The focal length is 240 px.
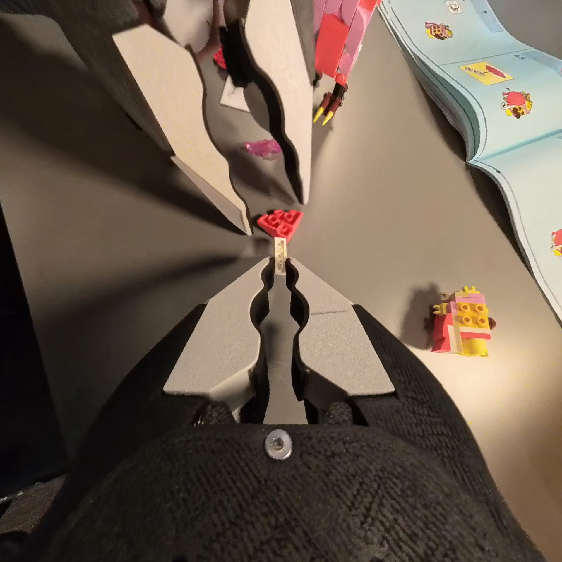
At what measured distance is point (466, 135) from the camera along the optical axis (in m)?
0.20

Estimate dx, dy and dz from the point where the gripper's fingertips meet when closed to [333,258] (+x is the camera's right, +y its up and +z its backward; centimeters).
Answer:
(3.8, 0.3, -1.5)

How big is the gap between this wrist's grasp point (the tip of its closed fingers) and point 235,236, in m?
0.04

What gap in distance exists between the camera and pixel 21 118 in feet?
0.51

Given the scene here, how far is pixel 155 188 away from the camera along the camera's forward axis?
159mm

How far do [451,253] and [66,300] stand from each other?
26.4 centimetres

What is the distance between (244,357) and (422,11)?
1.166 feet

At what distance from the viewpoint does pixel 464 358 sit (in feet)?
0.55

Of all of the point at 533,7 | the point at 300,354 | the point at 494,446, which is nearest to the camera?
the point at 300,354

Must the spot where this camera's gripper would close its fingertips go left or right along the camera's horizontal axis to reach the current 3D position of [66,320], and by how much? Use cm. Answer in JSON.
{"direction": "left", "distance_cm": 12.4}

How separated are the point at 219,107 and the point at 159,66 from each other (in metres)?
0.10

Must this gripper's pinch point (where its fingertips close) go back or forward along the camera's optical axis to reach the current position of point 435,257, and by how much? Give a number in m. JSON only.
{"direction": "forward", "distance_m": 0.027}

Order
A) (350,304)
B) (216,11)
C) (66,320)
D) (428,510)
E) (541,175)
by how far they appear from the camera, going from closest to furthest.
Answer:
(428,510)
(350,304)
(216,11)
(66,320)
(541,175)

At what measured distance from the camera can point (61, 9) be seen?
0.07m

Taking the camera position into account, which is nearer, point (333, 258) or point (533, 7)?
point (333, 258)

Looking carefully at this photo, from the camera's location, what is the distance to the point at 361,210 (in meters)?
0.18

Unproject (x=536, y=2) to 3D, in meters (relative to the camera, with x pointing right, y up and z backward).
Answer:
(0.279, 0.304, -0.258)

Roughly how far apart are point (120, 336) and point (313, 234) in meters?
0.14

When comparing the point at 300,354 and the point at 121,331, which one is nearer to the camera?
the point at 300,354

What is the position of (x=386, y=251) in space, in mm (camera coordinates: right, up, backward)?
(78, 22, -175)

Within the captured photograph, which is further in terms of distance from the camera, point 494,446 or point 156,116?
point 494,446

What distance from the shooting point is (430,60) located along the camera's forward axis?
0.677ft

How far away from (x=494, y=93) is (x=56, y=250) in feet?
1.11

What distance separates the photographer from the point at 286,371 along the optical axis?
0.15 meters

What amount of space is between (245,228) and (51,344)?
129mm

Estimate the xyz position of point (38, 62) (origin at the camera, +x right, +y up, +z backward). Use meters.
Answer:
(-0.169, 0.153, -0.165)

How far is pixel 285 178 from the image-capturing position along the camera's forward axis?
175mm
